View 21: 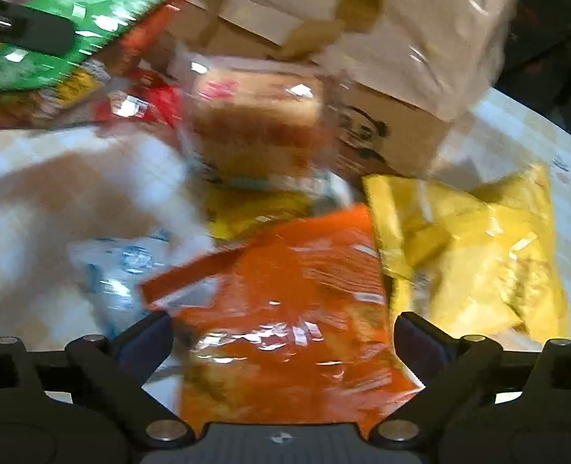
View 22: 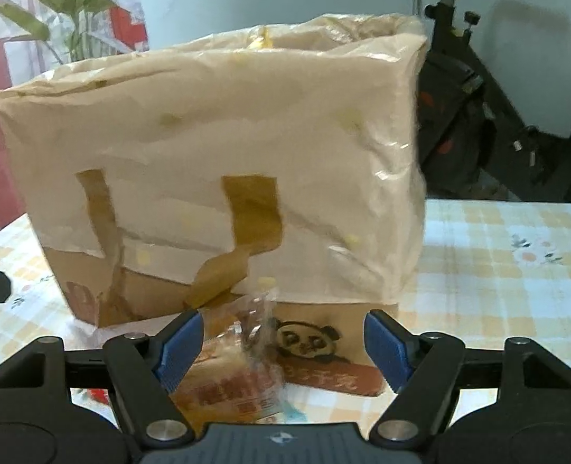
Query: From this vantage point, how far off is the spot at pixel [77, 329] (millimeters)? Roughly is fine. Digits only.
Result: 325
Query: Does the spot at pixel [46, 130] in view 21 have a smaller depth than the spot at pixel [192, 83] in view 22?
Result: No
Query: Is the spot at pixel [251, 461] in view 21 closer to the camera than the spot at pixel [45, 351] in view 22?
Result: Yes
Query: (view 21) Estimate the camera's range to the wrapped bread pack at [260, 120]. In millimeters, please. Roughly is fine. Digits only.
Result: 206
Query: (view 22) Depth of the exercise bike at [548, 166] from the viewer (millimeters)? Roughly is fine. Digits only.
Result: 930
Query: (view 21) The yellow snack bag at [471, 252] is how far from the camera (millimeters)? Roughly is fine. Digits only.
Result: 184
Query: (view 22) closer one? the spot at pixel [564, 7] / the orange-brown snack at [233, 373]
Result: orange-brown snack at [233, 373]
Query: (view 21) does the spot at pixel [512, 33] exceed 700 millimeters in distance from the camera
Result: Yes
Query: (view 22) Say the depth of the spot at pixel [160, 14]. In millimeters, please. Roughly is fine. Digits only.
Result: 1019
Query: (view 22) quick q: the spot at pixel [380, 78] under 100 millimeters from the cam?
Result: No
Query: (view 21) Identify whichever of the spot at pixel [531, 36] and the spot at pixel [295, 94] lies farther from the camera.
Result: spot at pixel [531, 36]
